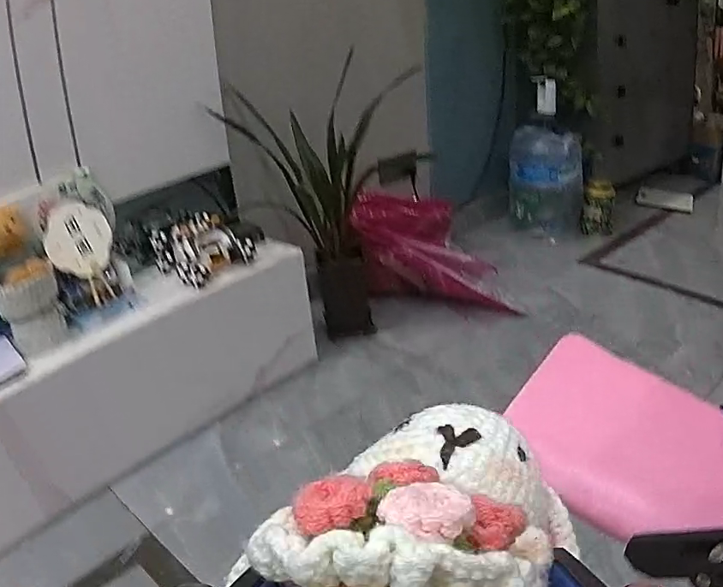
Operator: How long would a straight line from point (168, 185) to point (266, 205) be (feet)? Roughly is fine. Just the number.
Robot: 1
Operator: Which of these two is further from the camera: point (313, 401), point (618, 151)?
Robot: point (618, 151)
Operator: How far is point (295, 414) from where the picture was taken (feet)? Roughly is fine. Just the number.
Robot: 5
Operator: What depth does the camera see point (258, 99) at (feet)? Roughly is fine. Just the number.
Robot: 5
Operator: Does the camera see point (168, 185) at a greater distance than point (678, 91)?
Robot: No
